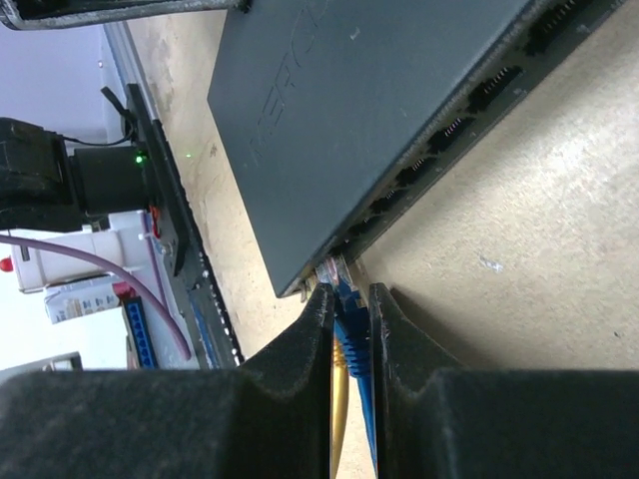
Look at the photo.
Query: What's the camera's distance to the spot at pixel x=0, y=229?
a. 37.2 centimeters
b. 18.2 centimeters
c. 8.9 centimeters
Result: a
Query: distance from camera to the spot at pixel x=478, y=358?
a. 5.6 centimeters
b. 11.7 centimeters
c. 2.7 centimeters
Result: b
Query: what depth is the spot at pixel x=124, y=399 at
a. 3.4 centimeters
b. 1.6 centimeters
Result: a
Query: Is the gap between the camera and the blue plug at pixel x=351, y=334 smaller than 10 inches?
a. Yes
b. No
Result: a
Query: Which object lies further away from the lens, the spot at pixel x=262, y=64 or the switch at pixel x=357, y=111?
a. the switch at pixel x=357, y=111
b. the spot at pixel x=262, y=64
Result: b
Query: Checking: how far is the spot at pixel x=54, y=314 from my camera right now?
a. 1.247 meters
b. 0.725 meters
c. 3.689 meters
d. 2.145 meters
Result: b
